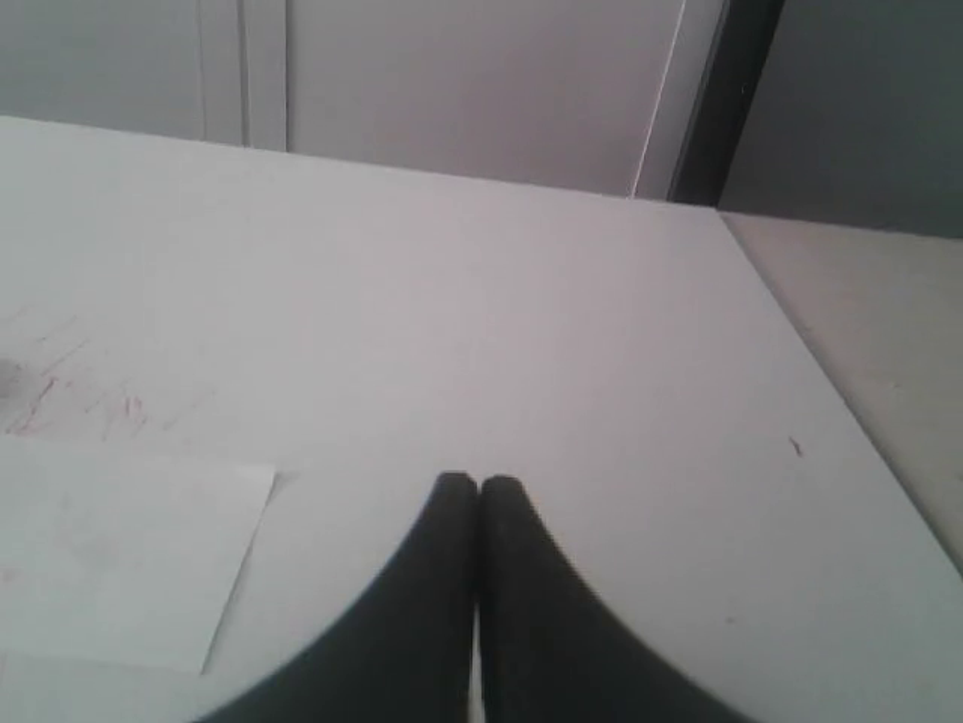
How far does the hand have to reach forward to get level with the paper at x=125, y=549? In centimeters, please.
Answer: 16.9 cm
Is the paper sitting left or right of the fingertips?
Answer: Left
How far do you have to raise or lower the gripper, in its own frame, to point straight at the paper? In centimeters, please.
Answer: 12.7 cm down
